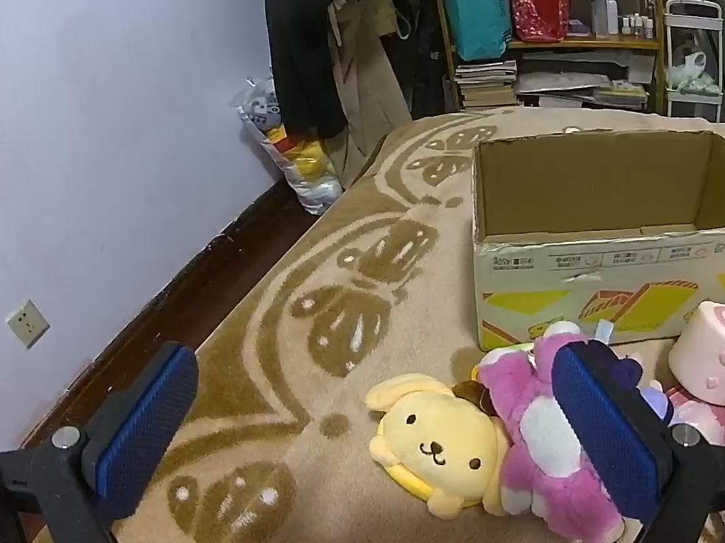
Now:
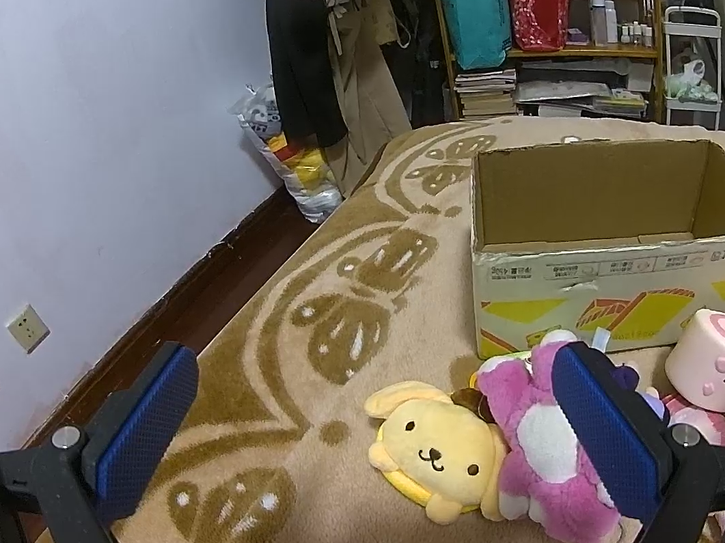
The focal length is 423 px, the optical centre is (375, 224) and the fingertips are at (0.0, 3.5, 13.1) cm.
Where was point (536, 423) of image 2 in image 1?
[540, 417]
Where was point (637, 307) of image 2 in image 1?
[641, 299]
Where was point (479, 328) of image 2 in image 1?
[481, 319]
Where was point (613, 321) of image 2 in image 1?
[617, 312]
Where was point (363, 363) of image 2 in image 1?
[363, 356]
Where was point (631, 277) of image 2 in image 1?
[635, 268]
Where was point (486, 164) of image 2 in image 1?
[488, 154]
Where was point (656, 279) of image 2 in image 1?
[659, 271]
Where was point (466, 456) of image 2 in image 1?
[468, 450]
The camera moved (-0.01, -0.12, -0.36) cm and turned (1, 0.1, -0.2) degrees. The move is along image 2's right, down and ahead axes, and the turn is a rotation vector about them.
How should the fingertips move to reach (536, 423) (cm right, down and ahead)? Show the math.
Same point in image 1: (540, 417)
Lens distortion: too large to triangulate
Depth ≈ 17.8 cm
Right of the camera ≈ 7.8 cm
Down from the camera ≈ 9.7 cm
Offset = (right, down, depth) − fingertips = (7.8, 9.7, 17.8) − (0.0, 3.5, 13.1) = (7.8, 6.2, 4.7) cm
If I closed now, would that point be between the fingertips? no
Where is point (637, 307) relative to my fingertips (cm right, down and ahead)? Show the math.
Same point in image 1: (641, 299)
Lens distortion: too large to triangulate
Depth ≈ 25.0 cm
Right of the camera ≈ 18.3 cm
Down from the camera ≈ 5.8 cm
Offset = (right, down, depth) − fingertips = (18.3, 5.8, 25.0) − (0.0, 3.5, 13.1) = (18.3, 2.3, 11.9) cm
If I closed now, would that point be between the fingertips? no
